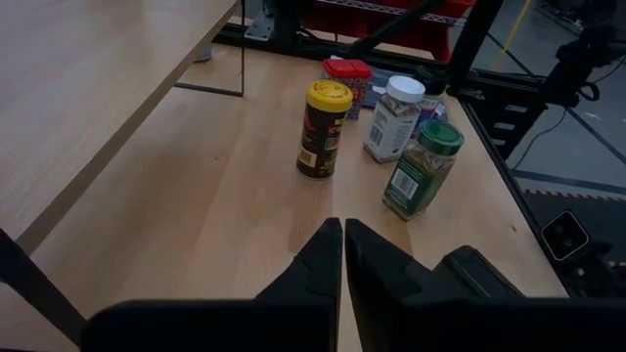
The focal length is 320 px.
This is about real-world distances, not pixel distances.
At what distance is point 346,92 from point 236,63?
13.23 inches

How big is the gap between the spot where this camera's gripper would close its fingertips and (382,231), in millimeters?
246

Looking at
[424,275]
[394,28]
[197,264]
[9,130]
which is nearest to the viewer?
[424,275]

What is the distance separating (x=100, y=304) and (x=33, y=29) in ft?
0.74

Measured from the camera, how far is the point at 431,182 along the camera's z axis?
321mm

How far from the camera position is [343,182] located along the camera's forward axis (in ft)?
1.29

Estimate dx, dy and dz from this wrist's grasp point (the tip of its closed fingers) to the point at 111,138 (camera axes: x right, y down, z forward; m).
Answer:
(-0.122, -0.041, 0.062)

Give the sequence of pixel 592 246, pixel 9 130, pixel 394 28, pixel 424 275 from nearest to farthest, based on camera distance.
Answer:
pixel 424 275, pixel 9 130, pixel 592 246, pixel 394 28

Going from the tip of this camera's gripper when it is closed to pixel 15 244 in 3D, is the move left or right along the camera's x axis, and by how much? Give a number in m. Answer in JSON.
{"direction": "left", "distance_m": 0.126}

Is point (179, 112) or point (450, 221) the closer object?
point (450, 221)

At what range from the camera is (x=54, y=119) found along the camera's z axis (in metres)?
0.17

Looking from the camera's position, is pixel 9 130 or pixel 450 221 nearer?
pixel 9 130

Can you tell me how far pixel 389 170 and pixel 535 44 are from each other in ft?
13.91

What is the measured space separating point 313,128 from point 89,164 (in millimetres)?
224

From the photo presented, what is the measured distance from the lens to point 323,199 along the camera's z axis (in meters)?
0.36

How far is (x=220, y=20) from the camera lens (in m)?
0.33

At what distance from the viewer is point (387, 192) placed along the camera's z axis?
36.5cm

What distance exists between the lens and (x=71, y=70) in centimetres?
21.4

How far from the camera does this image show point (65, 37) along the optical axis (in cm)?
24.8

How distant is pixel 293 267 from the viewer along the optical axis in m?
0.07

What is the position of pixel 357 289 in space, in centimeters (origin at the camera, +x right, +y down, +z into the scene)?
(1.2, 3.1, 8.7)

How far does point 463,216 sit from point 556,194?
6.042 feet

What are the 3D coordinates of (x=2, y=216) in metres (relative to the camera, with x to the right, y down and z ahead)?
(-0.127, 0.015, 0.127)

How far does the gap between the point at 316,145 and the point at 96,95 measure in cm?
21.3

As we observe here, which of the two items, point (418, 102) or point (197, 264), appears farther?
point (418, 102)

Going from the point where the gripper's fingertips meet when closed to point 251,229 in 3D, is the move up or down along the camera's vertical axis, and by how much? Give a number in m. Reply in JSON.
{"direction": "down", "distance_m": 0.032}

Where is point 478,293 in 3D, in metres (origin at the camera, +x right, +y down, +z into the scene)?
(0.110, 0.078, 0.212)
